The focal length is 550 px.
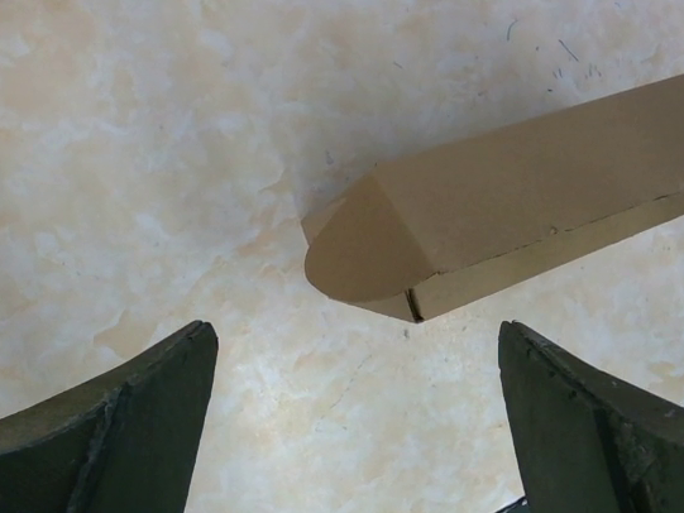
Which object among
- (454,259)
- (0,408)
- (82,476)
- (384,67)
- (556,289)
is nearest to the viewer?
(82,476)

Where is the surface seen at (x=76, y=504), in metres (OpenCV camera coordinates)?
(-0.037, 0.035, 0.076)

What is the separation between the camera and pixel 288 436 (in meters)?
0.398

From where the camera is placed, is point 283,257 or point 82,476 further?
point 283,257

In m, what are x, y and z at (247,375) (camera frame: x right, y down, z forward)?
(-0.067, 0.086, 0.391)

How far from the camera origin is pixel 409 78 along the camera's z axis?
16.58 inches

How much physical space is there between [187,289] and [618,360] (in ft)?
1.186

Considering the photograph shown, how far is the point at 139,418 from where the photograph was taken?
97mm

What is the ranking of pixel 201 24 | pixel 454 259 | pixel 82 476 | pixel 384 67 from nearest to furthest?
pixel 82 476 → pixel 454 259 → pixel 201 24 → pixel 384 67

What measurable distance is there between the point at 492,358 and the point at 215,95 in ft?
0.953

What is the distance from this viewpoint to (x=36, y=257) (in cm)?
36.0

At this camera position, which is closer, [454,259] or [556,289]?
[454,259]

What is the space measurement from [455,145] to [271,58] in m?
0.216

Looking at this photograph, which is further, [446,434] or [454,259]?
[446,434]

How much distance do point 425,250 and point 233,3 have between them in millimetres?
286

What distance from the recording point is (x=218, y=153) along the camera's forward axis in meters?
0.388

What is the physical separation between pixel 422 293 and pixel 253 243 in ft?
0.631

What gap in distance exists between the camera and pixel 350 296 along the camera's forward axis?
0.705ft

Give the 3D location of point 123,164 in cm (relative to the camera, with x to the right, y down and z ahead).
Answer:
(-14.8, -6.2, 37.3)

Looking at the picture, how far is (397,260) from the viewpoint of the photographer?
0.200m

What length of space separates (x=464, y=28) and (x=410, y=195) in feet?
0.919

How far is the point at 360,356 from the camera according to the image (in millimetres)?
410

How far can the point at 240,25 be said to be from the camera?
15.44 inches
